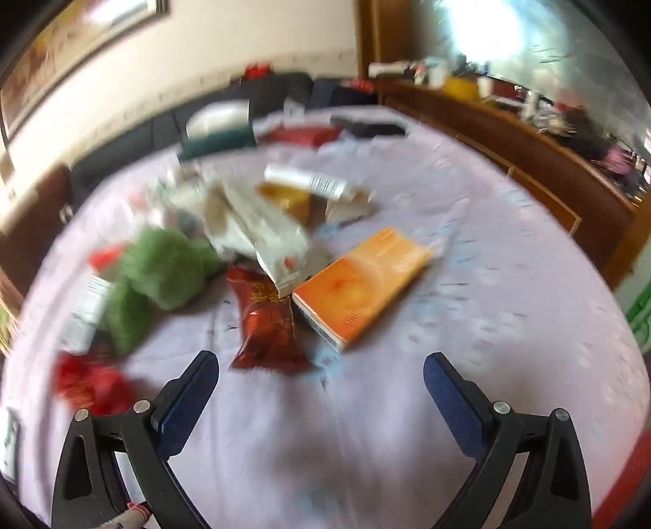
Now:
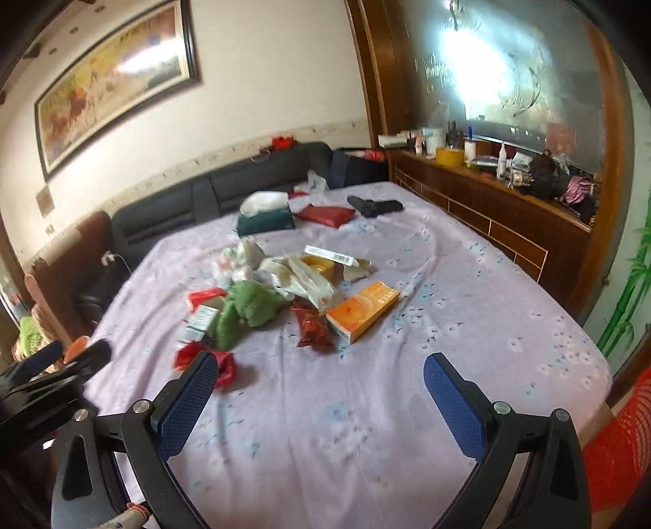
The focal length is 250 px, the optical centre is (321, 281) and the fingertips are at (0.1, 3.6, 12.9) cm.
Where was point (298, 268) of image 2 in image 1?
[241, 200]
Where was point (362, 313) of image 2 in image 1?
[363, 293]
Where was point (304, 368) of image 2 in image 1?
[250, 408]
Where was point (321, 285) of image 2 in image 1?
[283, 231]
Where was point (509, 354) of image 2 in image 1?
[579, 372]
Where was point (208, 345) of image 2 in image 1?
[104, 347]
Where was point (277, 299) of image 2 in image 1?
[207, 258]
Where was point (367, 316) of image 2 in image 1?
[374, 301]
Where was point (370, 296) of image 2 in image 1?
[376, 257]
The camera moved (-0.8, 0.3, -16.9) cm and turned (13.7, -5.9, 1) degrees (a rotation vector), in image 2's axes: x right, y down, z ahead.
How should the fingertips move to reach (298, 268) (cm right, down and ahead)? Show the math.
In image 1: (241, 200)
Lens distortion: too large to triangulate
Depth by eye ≈ 34.9 cm
Right of the camera = (x − centre x) × depth / focal length = (298 − 321) × 34.9 / 250 = -3.2 cm
Down from the camera = (y − centre y) × depth / focal length = (268 − 281) × 34.9 / 250 = -1.8 cm
Offset = (right, down, depth) − fingertips = (-3.2, -1.8, 34.9) − (0.1, 3.6, 12.9) = (-3.3, -5.4, 22.0) cm
Between the fingers? no
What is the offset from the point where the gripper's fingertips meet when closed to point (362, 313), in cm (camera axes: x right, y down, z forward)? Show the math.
In image 1: (363, 293)
Lens distortion: small
Without the rotation = (363, 293) rotated by (-13.7, 5.9, -1) degrees = (393, 355)
Disparity in y = 355 − 313 = 42 px
Pixels from centre = 355 − 281 = 74 px
Depth = (focal length × move down − pixels from centre × move ahead) / disparity = (250 × 0.3 − 74 × (-16.9)) / 42 = (75 − (-1250.6)) / 42 = 1325.6 / 42 = 31.6 cm
Right of the camera = (x − centre x) × depth / focal length = (362 − 321) × 31.6 / 250 = 5.2 cm
Down from the camera = (y − centre y) × depth / focal length = (313 − 281) × 31.6 / 250 = 4.0 cm
Offset = (right, down, depth) − fingertips = (5.2, 4.0, 31.6) − (0.1, 3.6, 12.9) = (5.1, 0.4, 18.7) cm
Between the fingers? no
